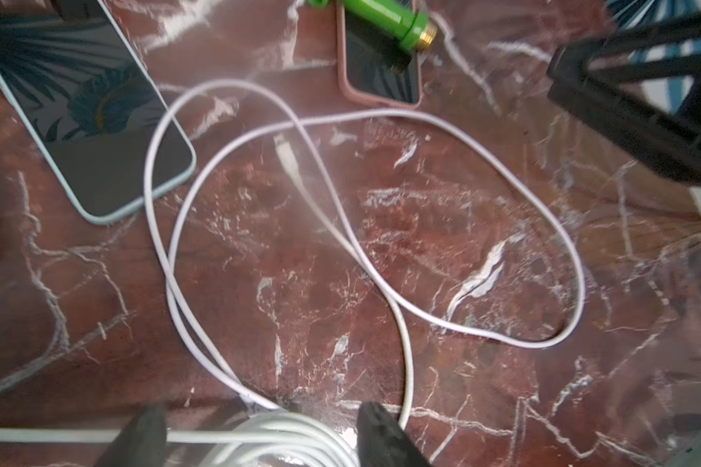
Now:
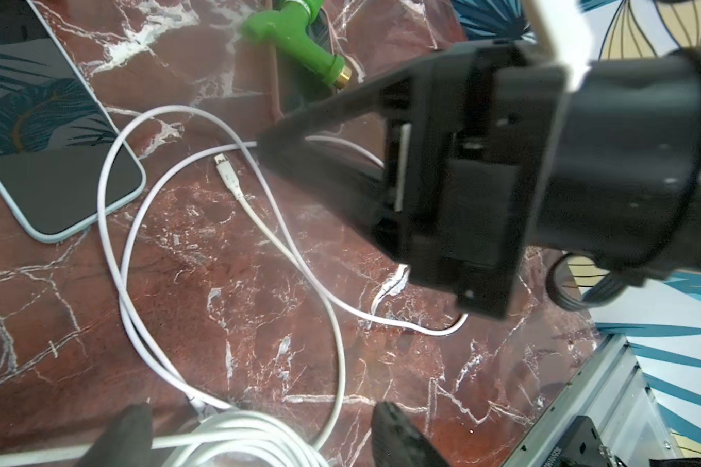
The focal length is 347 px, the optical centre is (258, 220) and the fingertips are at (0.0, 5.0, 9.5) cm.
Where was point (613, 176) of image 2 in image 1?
out of view
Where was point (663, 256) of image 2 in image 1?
out of view
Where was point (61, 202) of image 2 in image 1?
[110, 183]
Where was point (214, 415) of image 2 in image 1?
[260, 413]
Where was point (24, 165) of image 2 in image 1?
[78, 146]
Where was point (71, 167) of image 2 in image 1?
[120, 147]
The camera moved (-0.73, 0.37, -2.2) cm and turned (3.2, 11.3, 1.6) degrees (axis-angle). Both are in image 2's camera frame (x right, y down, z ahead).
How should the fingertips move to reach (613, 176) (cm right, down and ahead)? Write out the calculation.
Same point in image 1: out of view, so can't triangulate
Depth by eye ≈ 9.2 cm
Right of the camera = (x − centre x) × depth / focal length = (613 − 258) × 9.2 / 347 = 9.4 cm
Down from the camera = (y − centre y) × depth / focal length = (176 − 220) × 9.2 / 347 = -1.2 cm
From the fingertips = (right, down, depth) − fingertips = (9.4, -1.2, 9.2) − (0.0, 5.0, 9.5) = (9.4, -6.2, -0.3) cm
Between the fingers? no
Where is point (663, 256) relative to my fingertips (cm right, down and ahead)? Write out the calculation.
Same point in image 1: out of view, so can't triangulate
Depth by eye ≈ 9.5 cm
Right of the camera = (x − centre x) × depth / focal length = (663 − 258) × 9.5 / 347 = 11.1 cm
Down from the camera = (y − centre y) × depth / focal length = (256 − 220) × 9.5 / 347 = 1.0 cm
From the fingertips = (right, down, depth) − fingertips = (11.1, 1.0, 9.5) − (0.0, 5.0, 9.5) = (11.1, -4.0, 0.0) cm
Between the fingers? no
